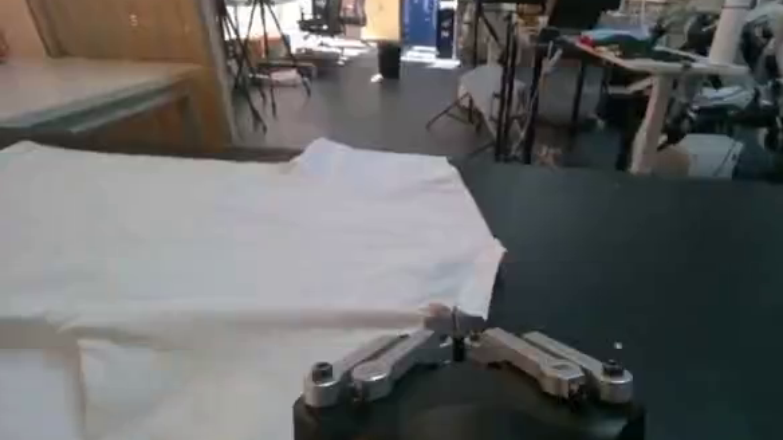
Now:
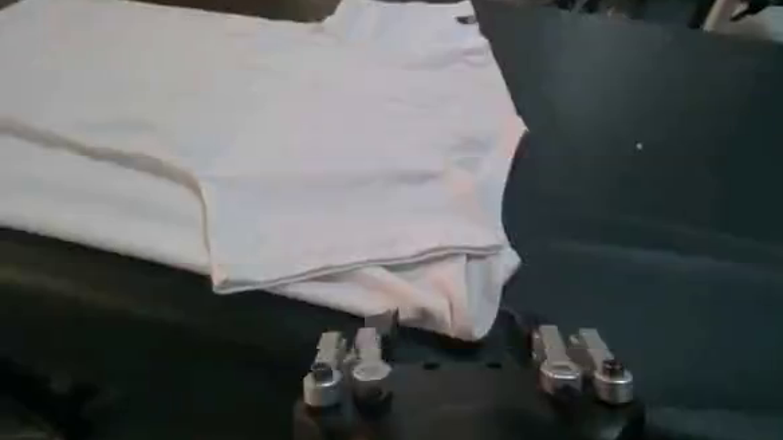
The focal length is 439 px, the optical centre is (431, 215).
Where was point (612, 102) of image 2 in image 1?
[569, 279]
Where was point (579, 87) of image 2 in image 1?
[526, 262]
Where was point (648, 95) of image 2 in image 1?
[611, 263]
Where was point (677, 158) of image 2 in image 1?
[674, 360]
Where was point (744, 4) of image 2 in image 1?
[664, 136]
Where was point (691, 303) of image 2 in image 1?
out of view
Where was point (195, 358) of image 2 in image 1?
out of view
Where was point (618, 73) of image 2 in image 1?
[569, 235]
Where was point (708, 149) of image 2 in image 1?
[708, 337]
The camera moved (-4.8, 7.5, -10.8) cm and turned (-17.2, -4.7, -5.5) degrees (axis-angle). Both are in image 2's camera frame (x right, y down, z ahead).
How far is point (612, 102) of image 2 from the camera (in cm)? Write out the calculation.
Match in image 1: (569, 279)
Lens distortion: small
Corrected for the turn = (569, 279) rotated by (17.2, 4.7, 5.5) degrees = (609, 161)
Shift in y = 161 − 102 = 59 px
Pixels from centre = 161 − 215 = -54 px
Depth = (focal length × move down − pixels from centre × move ahead) ÷ shift = (439 × 7.5 − (-54) × (-10.8)) ÷ 59 = (3292.5 − 583.2) ÷ 59 = 2709.3 ÷ 59 = 45.9 cm
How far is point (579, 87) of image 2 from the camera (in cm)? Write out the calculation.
Match in image 1: (526, 262)
Lens distortion: small
Corrected for the turn = (526, 262) rotated by (17.2, 4.7, 5.5) degrees = (567, 140)
Shift in y = 140 − 87 = 53 px
Pixels from centre = 140 − 215 = -75 px
Depth = (focal length × move down − pixels from centre × move ahead) ÷ shift = (439 × 7.5 − (-75) × (-10.8)) ÷ 53 = (3292.5 − 810) ÷ 53 = 2482.5 ÷ 53 = 46.8 cm
